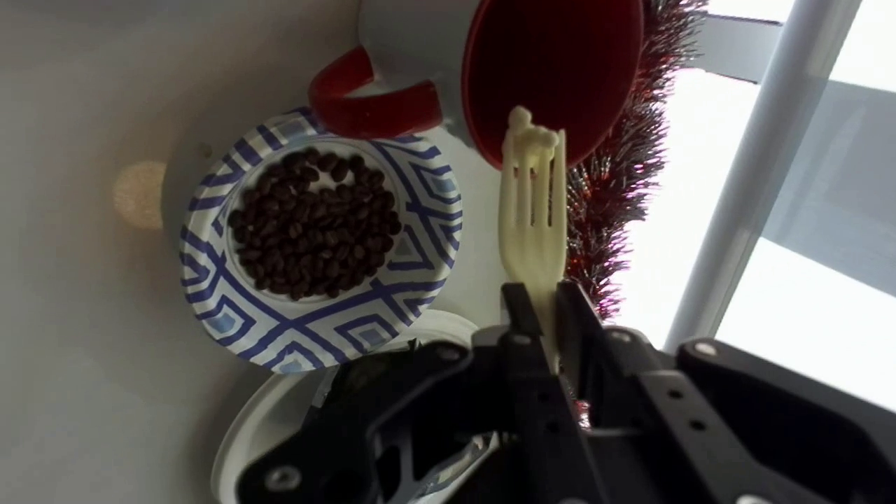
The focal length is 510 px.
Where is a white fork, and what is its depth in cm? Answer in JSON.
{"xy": [533, 248], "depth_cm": 17.1}
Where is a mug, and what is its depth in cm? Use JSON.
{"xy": [438, 42], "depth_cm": 18.1}
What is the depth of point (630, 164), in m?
0.348
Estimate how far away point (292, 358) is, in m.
0.284
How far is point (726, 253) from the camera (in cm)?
44.5
